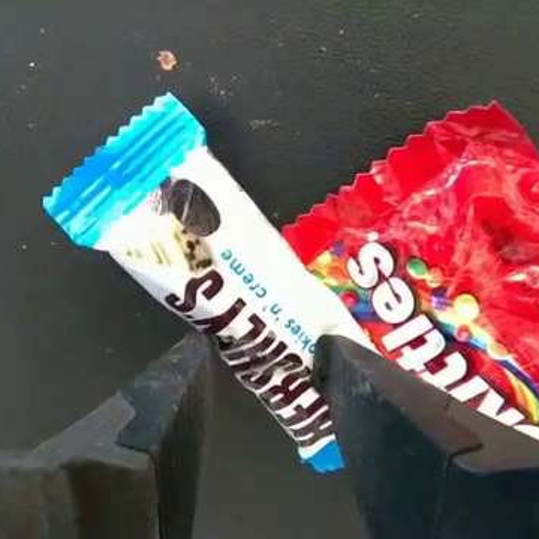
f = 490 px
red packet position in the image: <470, 285>
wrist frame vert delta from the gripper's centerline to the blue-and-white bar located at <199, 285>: 2.0 centimetres up
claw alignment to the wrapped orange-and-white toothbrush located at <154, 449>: Can't see any wrapped orange-and-white toothbrush
